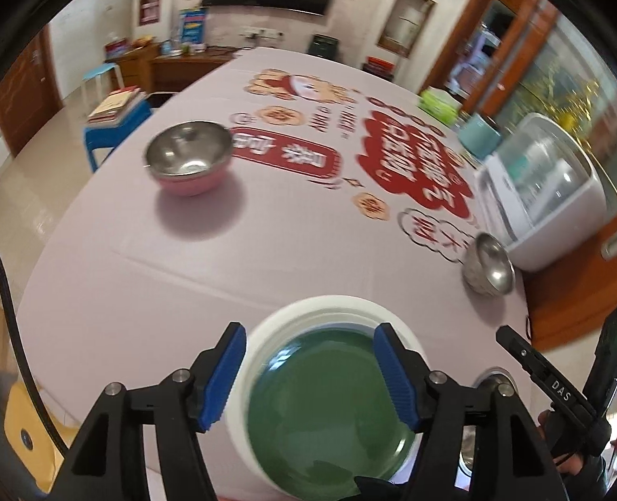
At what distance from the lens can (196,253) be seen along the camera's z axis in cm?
26.5

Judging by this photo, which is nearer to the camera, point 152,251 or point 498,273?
point 152,251

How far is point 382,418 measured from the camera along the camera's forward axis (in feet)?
0.654

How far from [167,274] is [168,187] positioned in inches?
4.08

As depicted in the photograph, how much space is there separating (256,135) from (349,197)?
0.195m

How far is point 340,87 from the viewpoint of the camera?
59.9 cm

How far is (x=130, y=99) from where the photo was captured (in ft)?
2.333

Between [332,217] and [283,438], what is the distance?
0.272 meters

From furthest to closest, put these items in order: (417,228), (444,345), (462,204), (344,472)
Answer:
(462,204)
(417,228)
(444,345)
(344,472)

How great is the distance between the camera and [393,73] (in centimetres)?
142.5

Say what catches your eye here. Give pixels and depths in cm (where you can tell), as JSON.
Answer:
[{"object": "green plate", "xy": [329, 411], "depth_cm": 20.1}, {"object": "clear lid", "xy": [551, 193]}, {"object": "white plate", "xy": [308, 310], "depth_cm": 24.1}]

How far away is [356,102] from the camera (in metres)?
0.563

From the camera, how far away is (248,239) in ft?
0.948

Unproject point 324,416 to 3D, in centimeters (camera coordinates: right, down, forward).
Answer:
(1.5, 15.7, 19.8)

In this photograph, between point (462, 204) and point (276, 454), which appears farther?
point (462, 204)

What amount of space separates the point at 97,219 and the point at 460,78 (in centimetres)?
191.5

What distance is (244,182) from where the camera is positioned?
333 millimetres

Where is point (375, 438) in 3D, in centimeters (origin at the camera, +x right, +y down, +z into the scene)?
(6.7, 18.4, 18.7)
